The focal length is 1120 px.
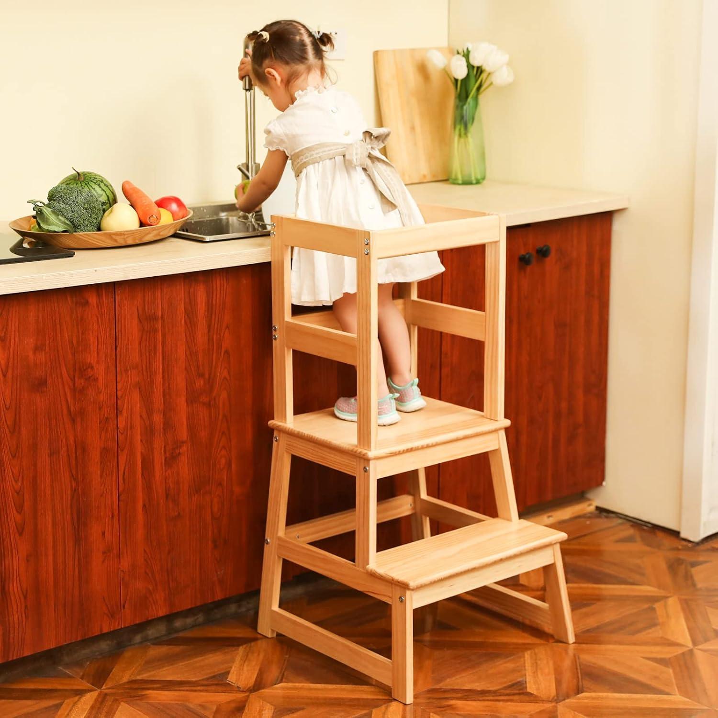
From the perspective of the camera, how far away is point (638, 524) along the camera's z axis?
9.93 feet

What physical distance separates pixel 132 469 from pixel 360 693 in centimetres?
62

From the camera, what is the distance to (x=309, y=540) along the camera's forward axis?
93.5 inches

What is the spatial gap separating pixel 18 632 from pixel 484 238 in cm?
117

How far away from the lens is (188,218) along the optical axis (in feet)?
7.89

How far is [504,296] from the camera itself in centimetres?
234

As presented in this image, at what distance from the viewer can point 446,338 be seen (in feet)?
8.81

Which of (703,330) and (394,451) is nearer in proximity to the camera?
(394,451)

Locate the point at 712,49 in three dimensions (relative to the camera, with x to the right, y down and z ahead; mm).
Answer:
(835, -731, 2633)

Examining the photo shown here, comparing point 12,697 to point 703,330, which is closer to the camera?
point 12,697

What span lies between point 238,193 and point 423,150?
769 millimetres

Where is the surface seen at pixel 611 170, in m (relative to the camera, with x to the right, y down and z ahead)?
(0.66, -0.49, 2.93)

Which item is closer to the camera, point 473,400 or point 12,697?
point 12,697

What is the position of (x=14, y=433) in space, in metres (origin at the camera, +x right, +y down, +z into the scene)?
(-0.63, 0.14, 2.03)

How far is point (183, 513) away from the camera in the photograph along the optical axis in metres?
2.29

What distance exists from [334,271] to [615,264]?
1035mm

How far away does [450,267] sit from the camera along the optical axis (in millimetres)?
2645

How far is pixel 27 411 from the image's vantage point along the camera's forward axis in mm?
2037

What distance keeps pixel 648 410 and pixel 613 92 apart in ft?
2.74

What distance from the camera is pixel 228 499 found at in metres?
2.37

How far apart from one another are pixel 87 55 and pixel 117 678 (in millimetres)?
1405
